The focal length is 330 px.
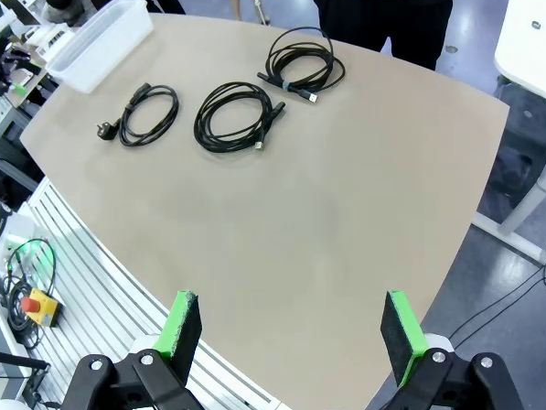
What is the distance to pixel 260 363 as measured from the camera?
404 millimetres

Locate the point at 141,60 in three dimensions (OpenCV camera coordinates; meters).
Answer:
(-0.358, -0.391, 0.799)

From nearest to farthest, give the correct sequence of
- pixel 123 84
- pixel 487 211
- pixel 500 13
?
1. pixel 123 84
2. pixel 487 211
3. pixel 500 13

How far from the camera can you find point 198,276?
1.583 ft

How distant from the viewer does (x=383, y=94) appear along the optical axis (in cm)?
53.8

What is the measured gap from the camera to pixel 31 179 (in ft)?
5.68

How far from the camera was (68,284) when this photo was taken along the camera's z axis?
732 mm

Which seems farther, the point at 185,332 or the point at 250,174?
the point at 250,174

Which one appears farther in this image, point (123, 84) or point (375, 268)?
point (123, 84)

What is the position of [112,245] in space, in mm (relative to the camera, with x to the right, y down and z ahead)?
(-289, 72, 552)

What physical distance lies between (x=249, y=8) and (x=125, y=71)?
78.97 inches

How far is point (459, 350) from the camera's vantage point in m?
1.03

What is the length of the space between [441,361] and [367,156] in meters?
0.44

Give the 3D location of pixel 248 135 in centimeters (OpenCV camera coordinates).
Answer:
(-4.2, -11.7, 55.5)

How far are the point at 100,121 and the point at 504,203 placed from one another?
152.4 centimetres

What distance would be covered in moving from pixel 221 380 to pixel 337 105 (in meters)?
0.53

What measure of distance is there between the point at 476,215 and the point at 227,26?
3.784 ft

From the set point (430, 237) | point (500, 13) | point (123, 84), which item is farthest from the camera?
point (500, 13)

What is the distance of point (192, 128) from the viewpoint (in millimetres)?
620

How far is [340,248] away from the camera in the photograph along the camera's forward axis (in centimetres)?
44.5

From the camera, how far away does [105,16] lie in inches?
33.81

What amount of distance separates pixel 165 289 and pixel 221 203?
0.530ft
